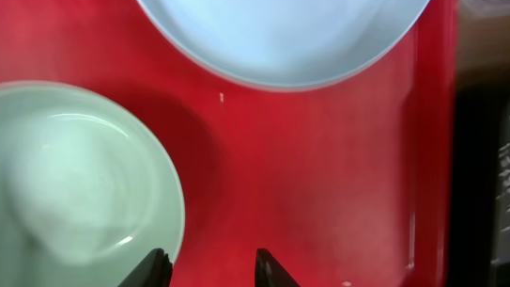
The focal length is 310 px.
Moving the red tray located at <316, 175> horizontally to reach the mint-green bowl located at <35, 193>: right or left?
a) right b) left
b
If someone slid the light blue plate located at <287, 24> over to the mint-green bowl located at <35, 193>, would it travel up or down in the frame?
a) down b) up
a
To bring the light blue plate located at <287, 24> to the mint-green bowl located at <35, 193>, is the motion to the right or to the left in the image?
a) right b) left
b
